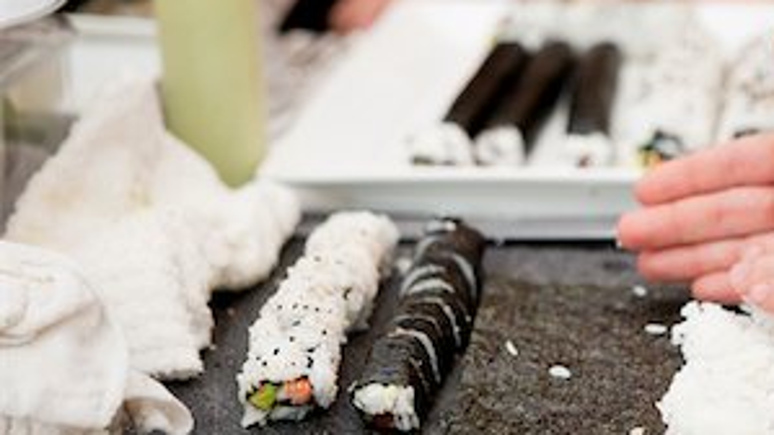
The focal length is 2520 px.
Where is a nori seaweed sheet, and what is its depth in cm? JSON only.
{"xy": [627, 394], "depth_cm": 107.0}
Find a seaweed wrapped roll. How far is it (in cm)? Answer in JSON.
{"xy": [423, 330], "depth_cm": 109.5}
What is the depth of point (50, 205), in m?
1.172
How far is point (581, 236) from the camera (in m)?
1.236
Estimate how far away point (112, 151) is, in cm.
120.0
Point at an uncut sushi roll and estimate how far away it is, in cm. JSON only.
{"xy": [314, 317], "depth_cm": 109.1}
